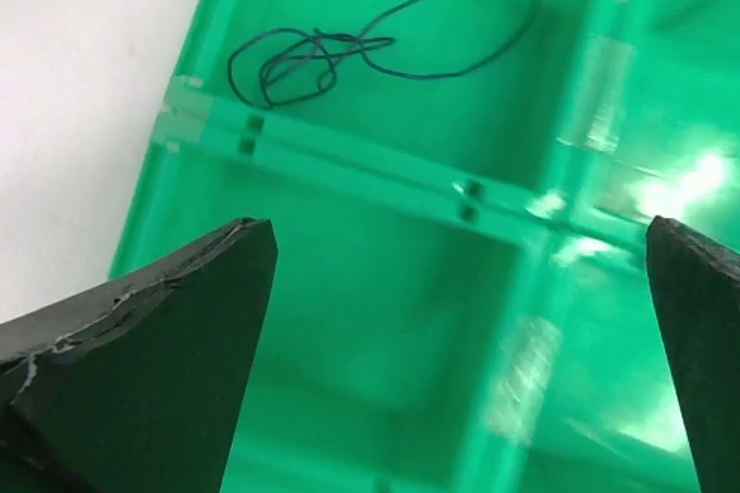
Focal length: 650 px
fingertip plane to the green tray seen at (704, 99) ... 15.6 centimeters
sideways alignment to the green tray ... right 12.5 centimeters
